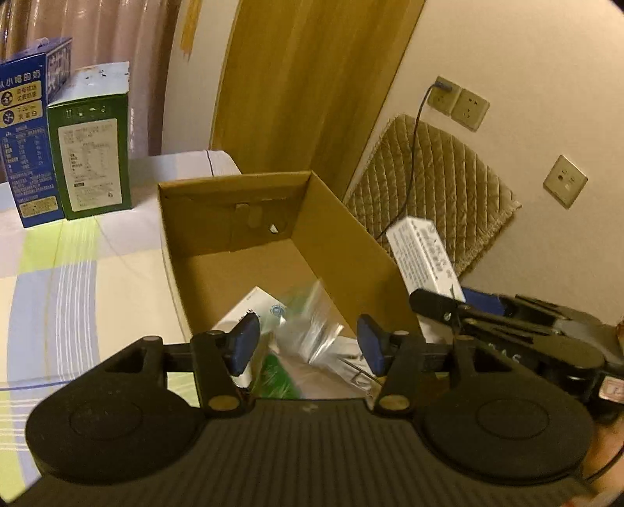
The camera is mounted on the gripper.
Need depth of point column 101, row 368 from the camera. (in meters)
0.063
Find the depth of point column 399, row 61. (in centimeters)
69.7
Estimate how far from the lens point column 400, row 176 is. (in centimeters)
73.8
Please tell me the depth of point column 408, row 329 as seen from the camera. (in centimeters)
29.6
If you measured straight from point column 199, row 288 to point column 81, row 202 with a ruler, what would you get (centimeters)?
25.2
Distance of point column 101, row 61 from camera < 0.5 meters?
no
